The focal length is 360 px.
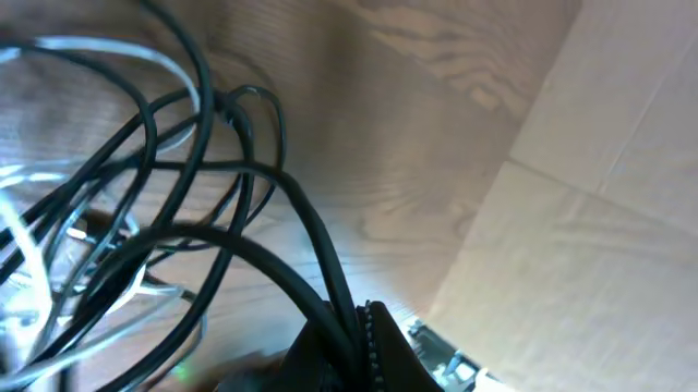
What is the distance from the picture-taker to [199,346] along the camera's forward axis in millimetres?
324

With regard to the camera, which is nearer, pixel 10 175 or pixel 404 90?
pixel 10 175

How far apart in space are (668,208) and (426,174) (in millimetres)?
399

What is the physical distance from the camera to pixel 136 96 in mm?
188

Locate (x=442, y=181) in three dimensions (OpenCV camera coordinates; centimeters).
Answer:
(13.8, -2.3, 54.0)

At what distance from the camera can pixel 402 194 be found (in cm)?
46.9

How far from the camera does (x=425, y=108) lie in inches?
16.19

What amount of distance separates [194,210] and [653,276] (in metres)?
0.683

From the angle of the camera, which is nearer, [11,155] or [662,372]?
[11,155]

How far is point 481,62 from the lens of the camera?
45.6 cm

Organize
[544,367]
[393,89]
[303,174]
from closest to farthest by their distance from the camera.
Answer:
[303,174] < [393,89] < [544,367]

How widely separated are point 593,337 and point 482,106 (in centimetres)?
45.5

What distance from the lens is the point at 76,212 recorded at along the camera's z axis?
0.188 metres

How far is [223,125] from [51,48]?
3.78 inches

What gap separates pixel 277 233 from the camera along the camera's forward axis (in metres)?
0.330

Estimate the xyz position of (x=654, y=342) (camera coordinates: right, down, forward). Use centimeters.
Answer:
(48.8, 23.5, 56.4)

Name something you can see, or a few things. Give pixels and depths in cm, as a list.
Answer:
- beige panel (611,196): 59.4 cm

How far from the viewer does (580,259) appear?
24.59 inches
